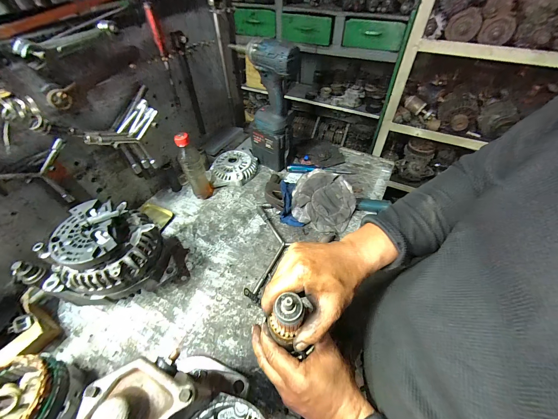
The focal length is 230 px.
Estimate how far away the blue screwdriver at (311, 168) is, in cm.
71.1
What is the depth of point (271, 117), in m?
0.59
